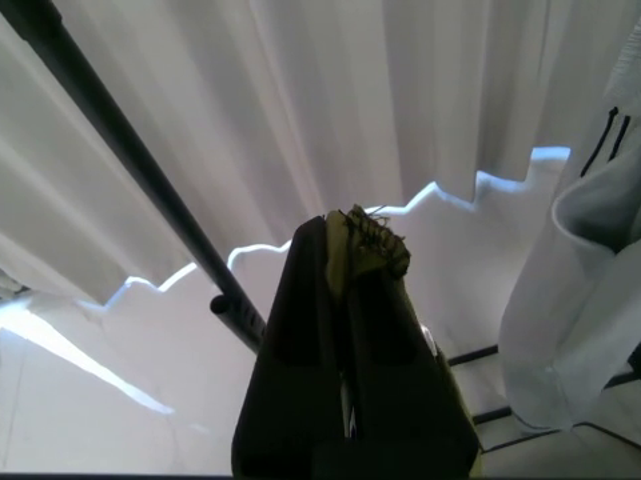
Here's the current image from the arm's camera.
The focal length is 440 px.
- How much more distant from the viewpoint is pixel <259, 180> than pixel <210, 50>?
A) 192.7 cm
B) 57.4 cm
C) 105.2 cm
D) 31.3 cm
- D) 31.3 cm
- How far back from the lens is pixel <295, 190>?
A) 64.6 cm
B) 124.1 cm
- B) 124.1 cm
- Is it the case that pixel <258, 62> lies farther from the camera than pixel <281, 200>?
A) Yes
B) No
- B) No
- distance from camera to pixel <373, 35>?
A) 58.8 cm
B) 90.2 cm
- B) 90.2 cm
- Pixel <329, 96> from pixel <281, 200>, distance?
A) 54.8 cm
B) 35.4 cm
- B) 35.4 cm
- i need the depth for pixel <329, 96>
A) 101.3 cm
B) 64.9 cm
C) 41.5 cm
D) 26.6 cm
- A) 101.3 cm
